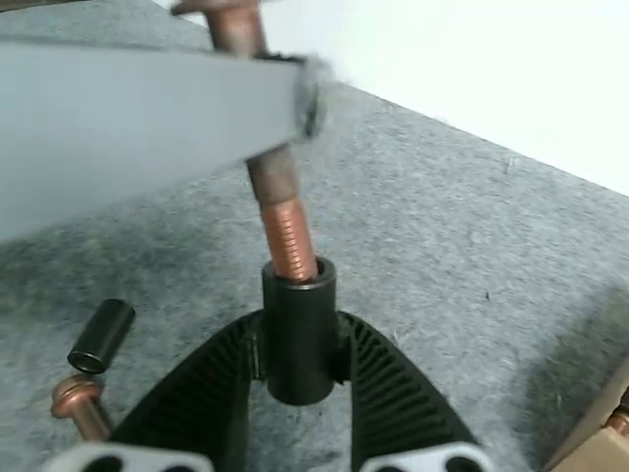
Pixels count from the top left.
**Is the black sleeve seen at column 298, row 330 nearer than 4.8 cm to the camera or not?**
no

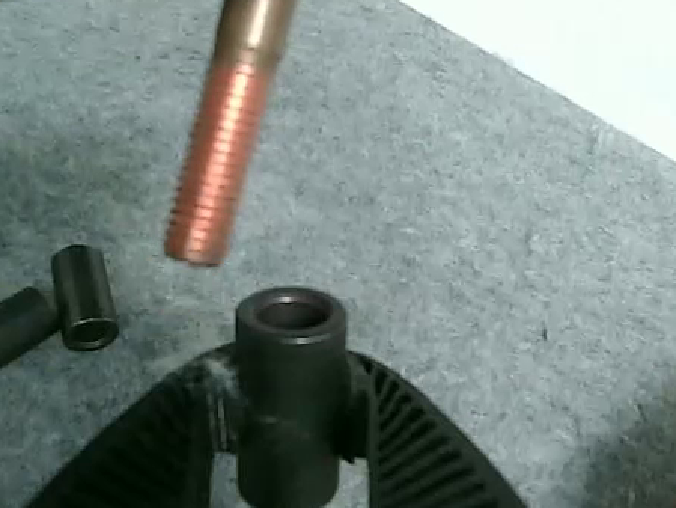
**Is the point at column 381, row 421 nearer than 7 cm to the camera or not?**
no

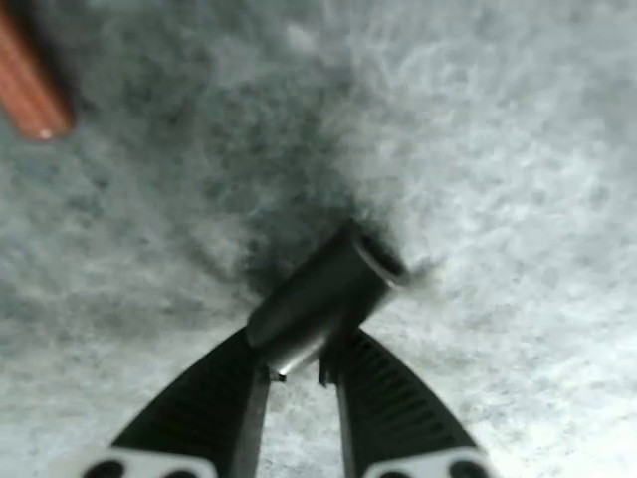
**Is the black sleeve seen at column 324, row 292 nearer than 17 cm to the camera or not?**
yes

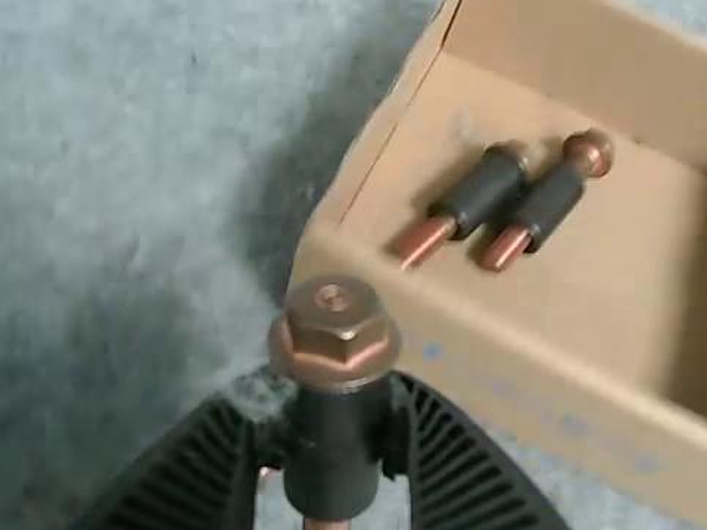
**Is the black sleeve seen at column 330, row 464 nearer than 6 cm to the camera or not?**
no

